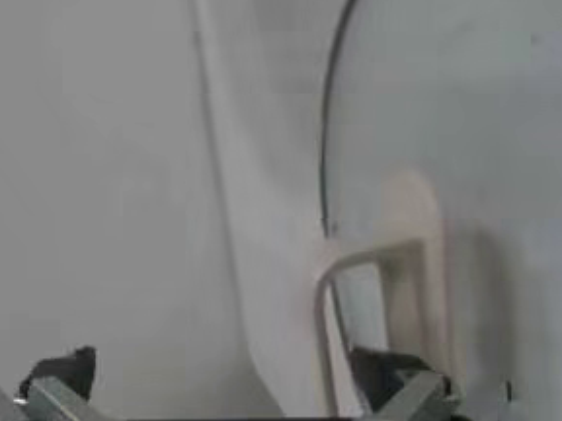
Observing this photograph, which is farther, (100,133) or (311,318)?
(100,133)

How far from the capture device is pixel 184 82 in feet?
1.96

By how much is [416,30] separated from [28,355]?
50.3 centimetres

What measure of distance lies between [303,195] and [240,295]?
0.27m

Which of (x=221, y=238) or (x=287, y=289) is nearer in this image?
(x=287, y=289)

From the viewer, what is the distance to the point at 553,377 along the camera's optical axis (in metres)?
0.21

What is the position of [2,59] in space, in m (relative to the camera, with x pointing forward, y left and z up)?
(0.539, 0.246, 0.134)

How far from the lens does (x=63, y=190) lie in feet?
1.89

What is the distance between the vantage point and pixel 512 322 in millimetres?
221

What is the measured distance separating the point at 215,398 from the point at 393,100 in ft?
1.56

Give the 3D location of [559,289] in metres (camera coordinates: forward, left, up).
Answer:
(0.196, -0.079, -0.023)

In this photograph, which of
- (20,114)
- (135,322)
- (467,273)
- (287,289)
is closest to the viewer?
(467,273)

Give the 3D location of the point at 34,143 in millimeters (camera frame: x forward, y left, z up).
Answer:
(561, 226, 62)

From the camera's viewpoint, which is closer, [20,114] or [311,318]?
[311,318]

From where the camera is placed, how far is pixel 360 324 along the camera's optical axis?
13.75 inches

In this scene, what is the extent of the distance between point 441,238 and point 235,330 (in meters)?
0.43

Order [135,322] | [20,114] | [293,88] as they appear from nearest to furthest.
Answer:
[293,88] → [20,114] → [135,322]

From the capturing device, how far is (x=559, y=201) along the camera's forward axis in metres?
0.19

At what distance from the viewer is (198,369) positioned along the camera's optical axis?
65.0 centimetres

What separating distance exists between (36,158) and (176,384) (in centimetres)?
26.7

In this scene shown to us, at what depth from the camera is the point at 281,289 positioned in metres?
0.49

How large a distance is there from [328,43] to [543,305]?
16.5cm

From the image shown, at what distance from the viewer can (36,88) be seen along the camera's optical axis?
0.55m
